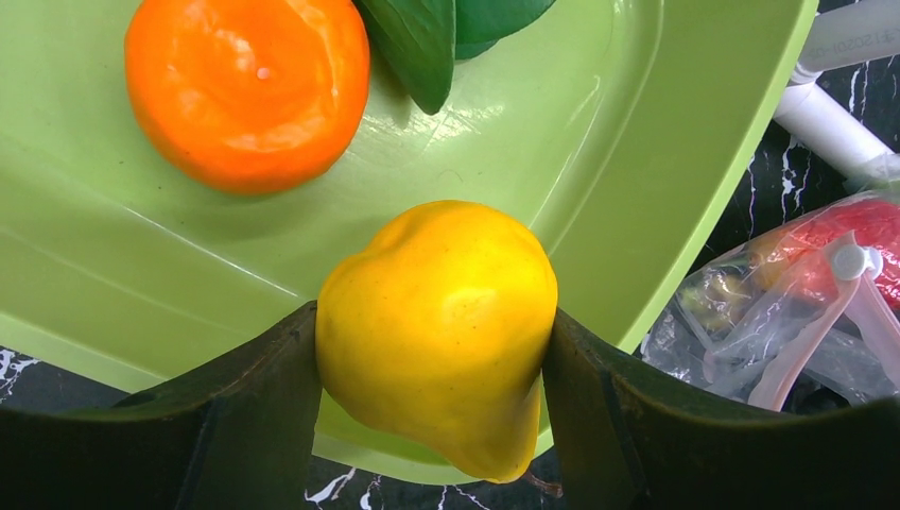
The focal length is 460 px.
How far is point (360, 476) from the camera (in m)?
0.240
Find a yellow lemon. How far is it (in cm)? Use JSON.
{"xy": [437, 308], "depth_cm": 10.9}
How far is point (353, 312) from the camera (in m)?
0.113
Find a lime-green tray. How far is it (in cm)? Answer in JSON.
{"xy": [659, 159], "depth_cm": 20.7}
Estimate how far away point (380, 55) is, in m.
0.207
